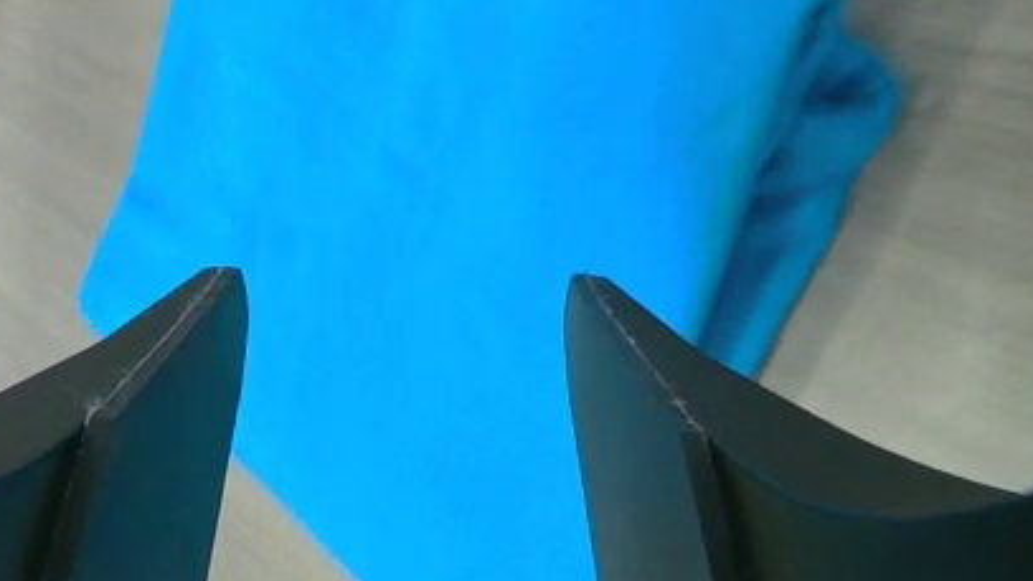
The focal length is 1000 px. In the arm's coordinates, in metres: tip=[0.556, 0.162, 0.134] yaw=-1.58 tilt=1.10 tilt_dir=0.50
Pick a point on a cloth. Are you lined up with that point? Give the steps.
Cloth: pixel (468, 74)
Where the gripper would land if lowered vertically: (699, 266)
Gap right in the picture ~ -0.070 m
Gap up in the picture ~ 0.047 m
Picture right, in the arm's axes = (cos(yaw), sin(yaw)) = (cos(-1.58), sin(-1.58)) = (-0.009, -1.000)
Picture up, in the arm's axes = (-sin(yaw), cos(yaw)) = (1.000, -0.009)
Move = gap right * picture right + gap up * picture up = -0.070 * (-0.009, -1.000) + 0.047 * (1.000, -0.009) = (0.048, 0.070) m
Goal = tip + move = (0.556, 0.162) + (0.048, 0.070) = (0.604, 0.232) m
Length of the move = sqrt(0.048**2 + 0.070**2) = 0.085 m
Lined up (within 0.02 m)? 0.085 >= 0.02, so no
